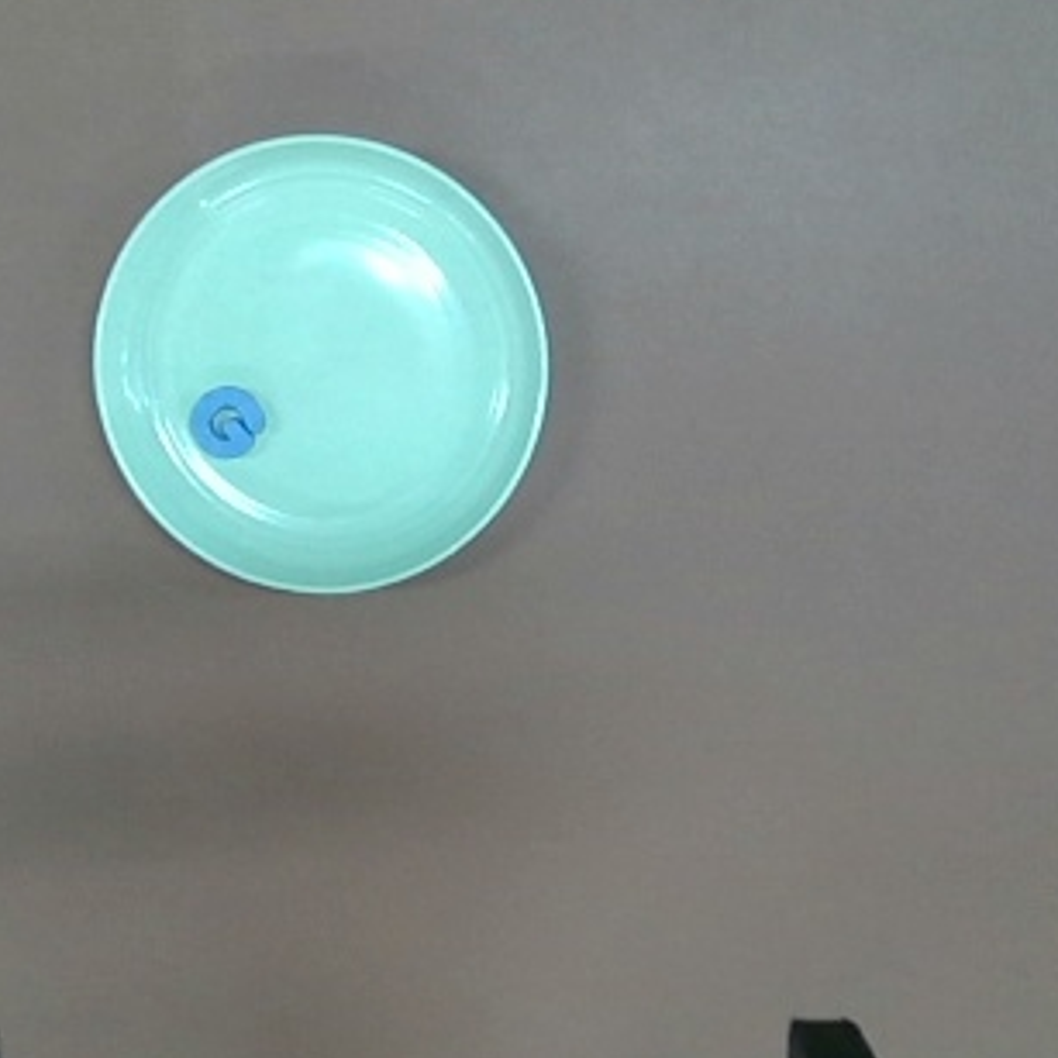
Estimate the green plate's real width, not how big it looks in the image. Approximately 199 millimetres.
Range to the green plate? I'd estimate 584 millimetres.
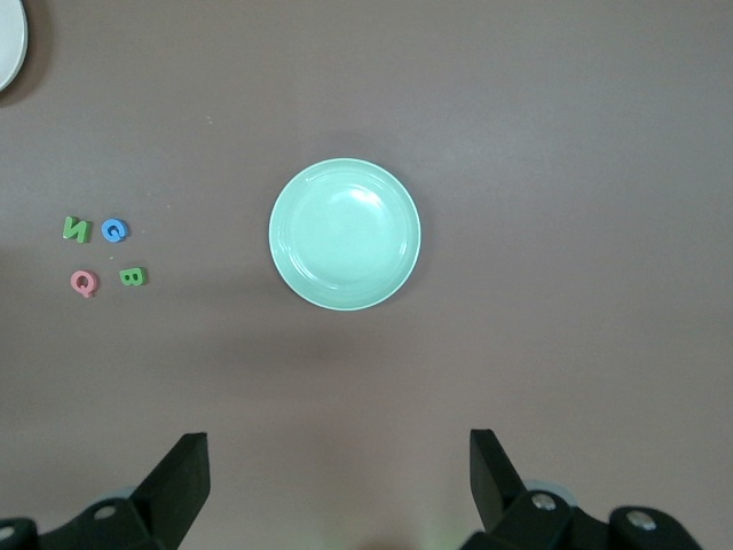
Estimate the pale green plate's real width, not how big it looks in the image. Approximately 199 millimetres.
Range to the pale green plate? I'd estimate 598 millimetres.
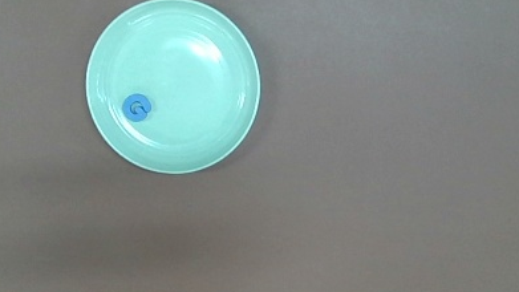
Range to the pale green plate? I'd estimate 599 millimetres.
